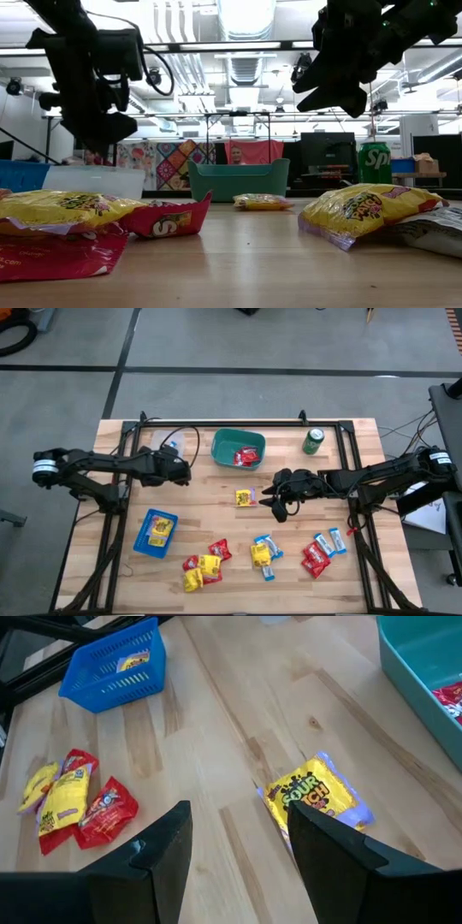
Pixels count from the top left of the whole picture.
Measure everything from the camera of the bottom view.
**Question:** how far left-right is the yellow packet at [317, 797] relative to the hand
(Unit: millimeters) Reply in plain English.
**Answer:** About 68 mm right.

**Question:** how far in front of the tool tip is the yellow packet at [317, 797], along the approach
(Unit: millimeters) Reply in plain English.
**Answer:** 112 mm in the pointing direction.

